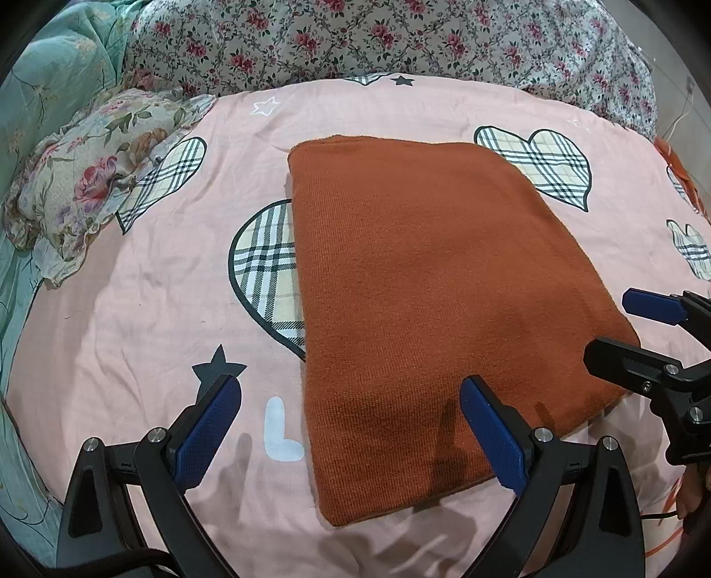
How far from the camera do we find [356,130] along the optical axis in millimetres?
321

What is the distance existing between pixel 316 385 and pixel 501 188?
226 millimetres

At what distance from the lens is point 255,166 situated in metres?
0.302

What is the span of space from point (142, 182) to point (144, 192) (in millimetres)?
34

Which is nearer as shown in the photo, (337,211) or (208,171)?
(337,211)

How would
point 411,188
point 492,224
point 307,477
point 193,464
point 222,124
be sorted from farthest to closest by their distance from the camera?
point 222,124, point 411,188, point 492,224, point 307,477, point 193,464

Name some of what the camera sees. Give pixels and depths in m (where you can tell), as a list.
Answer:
- floral pillow (89, 178)
- pink bedsheet (155, 334): 0.191 m
- rust-orange knit garment (422, 302): 0.149 m
- floral duvet (399, 39)

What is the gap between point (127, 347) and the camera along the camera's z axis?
18.4 cm

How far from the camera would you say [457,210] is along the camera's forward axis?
7.43 inches

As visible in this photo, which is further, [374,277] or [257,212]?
[257,212]

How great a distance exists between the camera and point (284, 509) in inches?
4.86

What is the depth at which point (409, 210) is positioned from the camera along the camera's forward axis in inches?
7.36

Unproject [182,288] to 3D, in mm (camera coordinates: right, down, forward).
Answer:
(-152, -9, 215)

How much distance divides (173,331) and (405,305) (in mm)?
184

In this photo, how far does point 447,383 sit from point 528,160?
36.3cm

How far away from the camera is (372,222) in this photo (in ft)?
0.588

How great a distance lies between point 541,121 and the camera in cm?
32.4

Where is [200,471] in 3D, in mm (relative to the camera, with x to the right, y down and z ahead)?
(-49, 56, 66)
